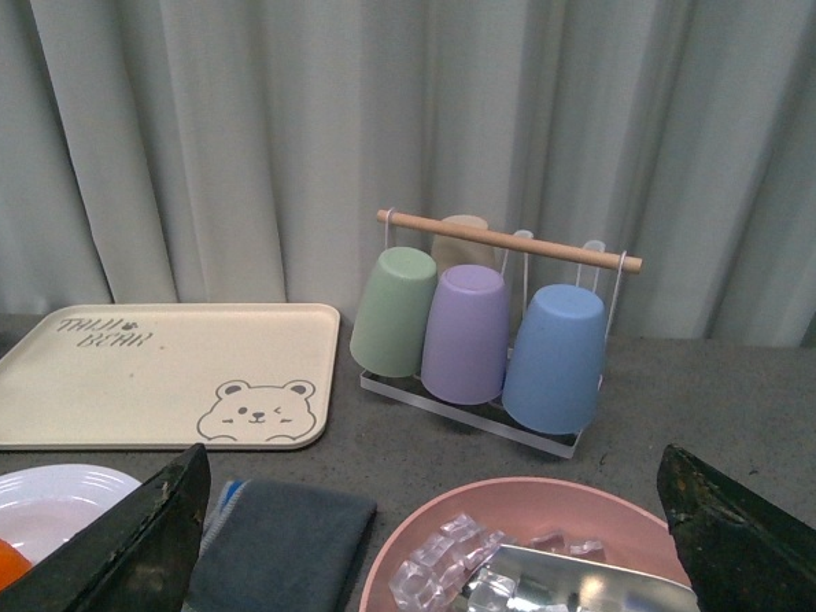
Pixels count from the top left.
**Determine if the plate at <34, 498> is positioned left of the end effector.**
yes

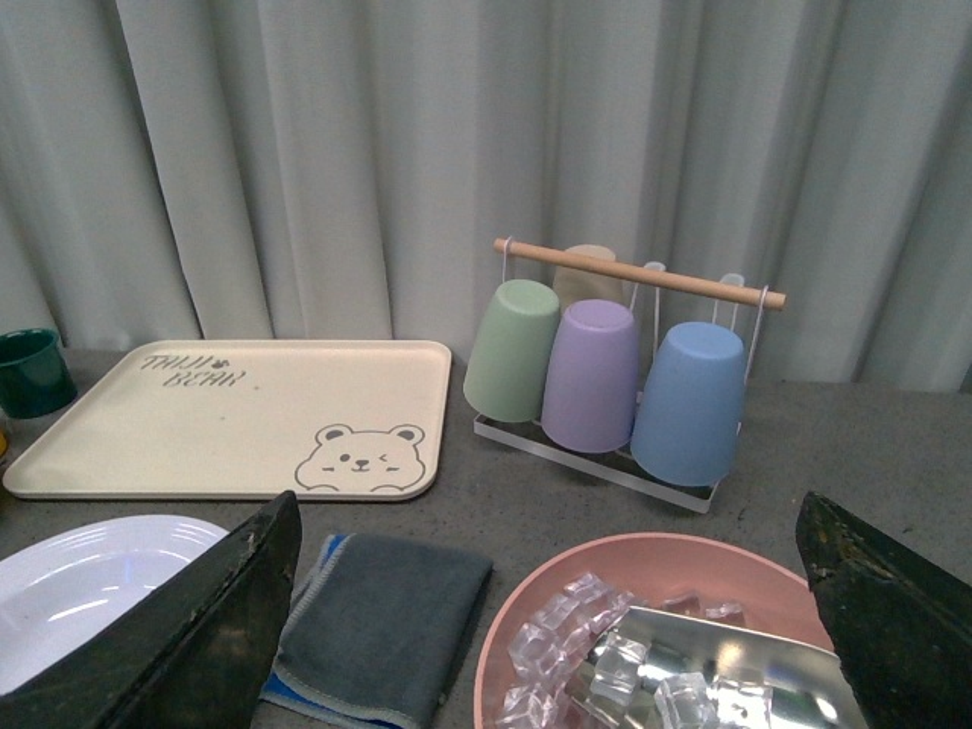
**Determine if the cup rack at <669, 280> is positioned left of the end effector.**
no

